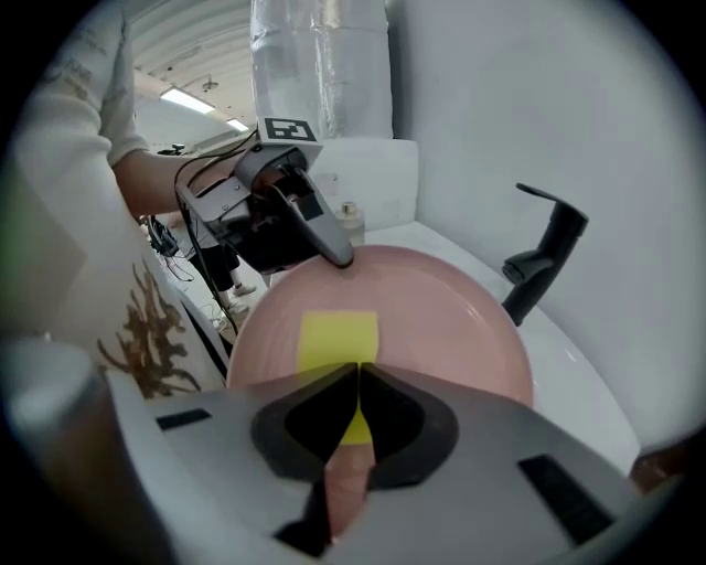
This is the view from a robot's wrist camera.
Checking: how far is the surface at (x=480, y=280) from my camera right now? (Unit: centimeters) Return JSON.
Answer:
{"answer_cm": 26.8}
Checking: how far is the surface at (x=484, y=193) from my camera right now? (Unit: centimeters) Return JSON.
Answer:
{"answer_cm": 26.8}
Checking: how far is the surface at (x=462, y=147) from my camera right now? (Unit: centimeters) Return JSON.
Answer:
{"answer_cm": 27.0}
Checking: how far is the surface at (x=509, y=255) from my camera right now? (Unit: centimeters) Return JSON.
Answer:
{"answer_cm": 25.7}
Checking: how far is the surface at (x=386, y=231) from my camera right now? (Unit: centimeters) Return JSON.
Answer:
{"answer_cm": 44.5}
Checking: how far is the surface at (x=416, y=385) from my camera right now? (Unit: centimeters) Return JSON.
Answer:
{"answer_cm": 7.2}
